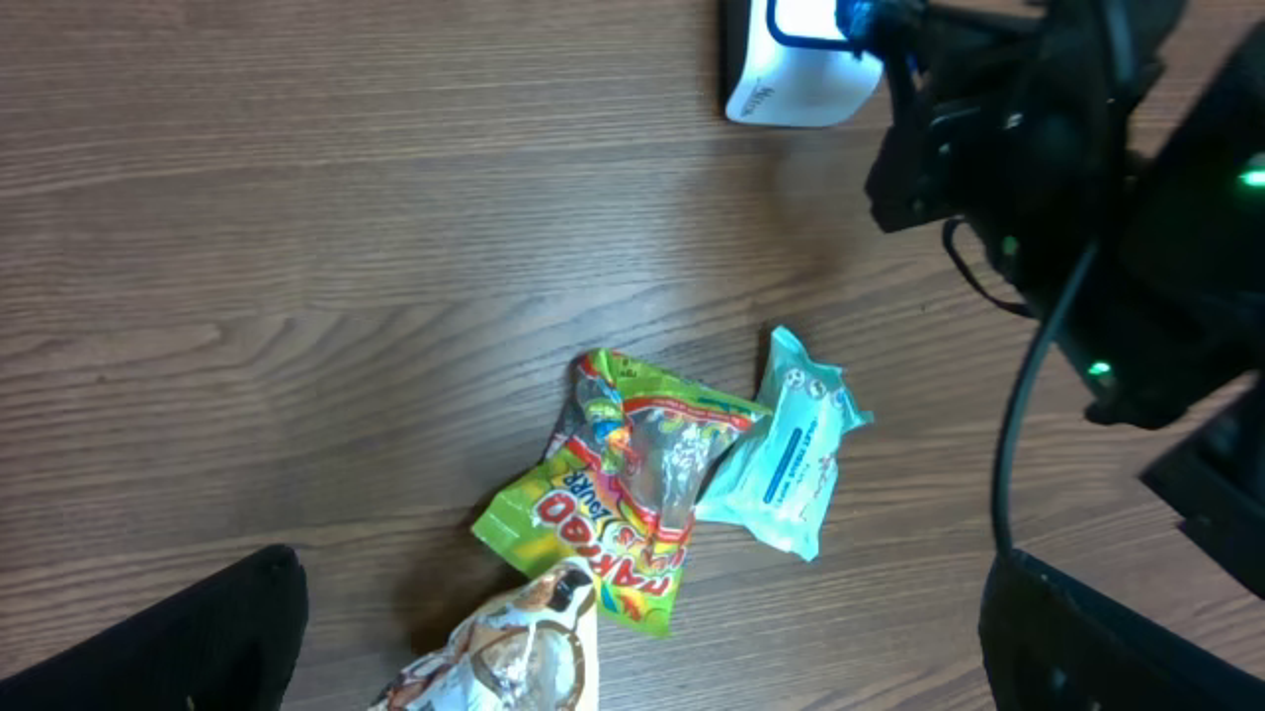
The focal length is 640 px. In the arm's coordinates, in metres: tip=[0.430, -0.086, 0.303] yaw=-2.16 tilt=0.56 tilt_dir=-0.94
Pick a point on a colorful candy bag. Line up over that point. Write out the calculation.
Colorful candy bag: pixel (599, 504)
Going straight down, the gripper lands at: (528, 442)
Offset right in the picture: about 0.039 m
Offset up in the picture: about -0.034 m
Picture right, in the arm's axes = (cos(yaw), sin(yaw)) = (cos(-2.16), sin(-2.16)) = (-0.556, -0.831)
Picture up, in the arm's axes = (-sin(yaw), cos(yaw)) = (0.831, -0.556)
Move = offset right * picture right + offset up * picture up = 0.039 * (-0.556, -0.831) + (-0.034) * (0.831, -0.556) = (-0.050, -0.014) m
Target = tip + move = (0.430, -0.086) + (-0.050, -0.014) = (0.380, -0.100) m
Distance to move = sqrt((-0.050)^2 + (-0.014)^2) = 0.052 m
Lined up to begin with (within 0.02 m)? 0.052 >= 0.02, so no
